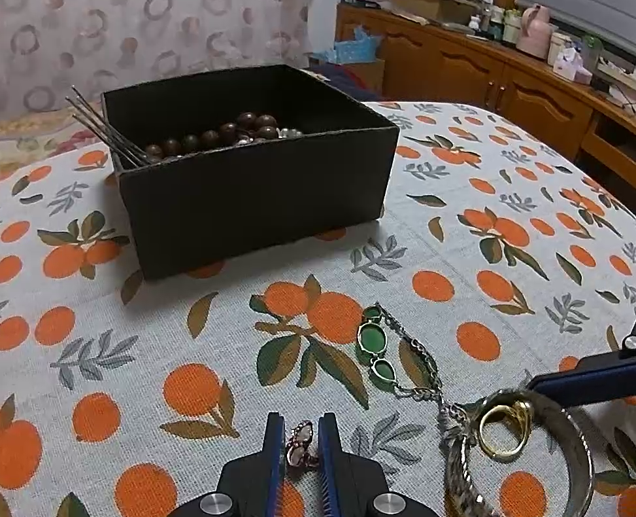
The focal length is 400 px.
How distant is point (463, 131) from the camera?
1.180 feet

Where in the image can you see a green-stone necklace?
(378,349)

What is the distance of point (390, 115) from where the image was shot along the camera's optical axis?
0.359m

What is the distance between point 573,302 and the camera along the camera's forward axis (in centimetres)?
19.3

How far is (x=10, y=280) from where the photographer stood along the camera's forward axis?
6.41 inches

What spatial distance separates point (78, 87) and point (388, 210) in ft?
6.491

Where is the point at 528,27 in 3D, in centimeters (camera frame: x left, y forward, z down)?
(-87.3, 132.1, -101.2)

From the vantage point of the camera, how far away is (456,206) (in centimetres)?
24.6

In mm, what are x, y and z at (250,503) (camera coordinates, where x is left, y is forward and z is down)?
(14, 74, 52)

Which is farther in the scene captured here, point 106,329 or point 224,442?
point 106,329

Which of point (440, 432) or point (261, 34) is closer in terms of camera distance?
point (440, 432)

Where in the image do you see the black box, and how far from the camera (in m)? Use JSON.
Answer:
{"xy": [257, 196], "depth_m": 0.169}

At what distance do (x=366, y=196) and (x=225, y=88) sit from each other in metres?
0.128

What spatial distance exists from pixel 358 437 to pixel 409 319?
0.061 metres

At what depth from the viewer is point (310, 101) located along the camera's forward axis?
24.7 centimetres

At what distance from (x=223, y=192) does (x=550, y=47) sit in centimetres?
175.2

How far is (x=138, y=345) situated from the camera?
0.471ft

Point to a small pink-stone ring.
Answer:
(301, 445)

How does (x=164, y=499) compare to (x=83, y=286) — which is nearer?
(x=164, y=499)

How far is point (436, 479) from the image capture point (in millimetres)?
115
